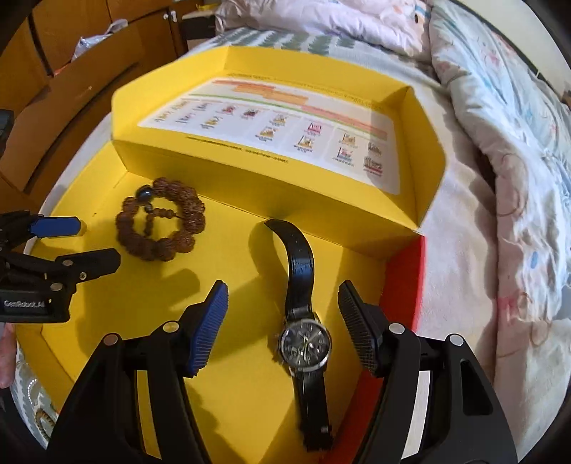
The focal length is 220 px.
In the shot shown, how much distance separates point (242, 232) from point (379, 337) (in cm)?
14.5

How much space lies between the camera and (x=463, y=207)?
207mm

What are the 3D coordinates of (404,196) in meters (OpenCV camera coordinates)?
(0.099, -0.027, 0.158)

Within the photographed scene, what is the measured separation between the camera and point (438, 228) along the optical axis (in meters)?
0.197

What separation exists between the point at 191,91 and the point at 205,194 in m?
0.181

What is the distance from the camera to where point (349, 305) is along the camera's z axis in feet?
0.312

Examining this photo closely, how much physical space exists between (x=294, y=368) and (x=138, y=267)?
155 millimetres

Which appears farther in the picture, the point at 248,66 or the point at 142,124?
the point at 248,66

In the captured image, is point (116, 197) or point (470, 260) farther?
point (116, 197)

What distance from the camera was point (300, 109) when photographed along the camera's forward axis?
227 mm

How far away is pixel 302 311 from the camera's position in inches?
5.95

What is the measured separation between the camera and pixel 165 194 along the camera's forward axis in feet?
0.655

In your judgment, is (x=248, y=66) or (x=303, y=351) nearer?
(x=303, y=351)

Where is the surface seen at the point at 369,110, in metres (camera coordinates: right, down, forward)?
(0.120, -0.164, 0.257)

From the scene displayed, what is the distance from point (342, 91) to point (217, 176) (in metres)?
0.255

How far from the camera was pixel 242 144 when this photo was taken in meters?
0.177

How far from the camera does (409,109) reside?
8.69 inches

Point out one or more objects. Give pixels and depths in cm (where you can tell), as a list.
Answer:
- black wristwatch (305, 343): 13.8 cm
- crumpled quilt (507, 150)
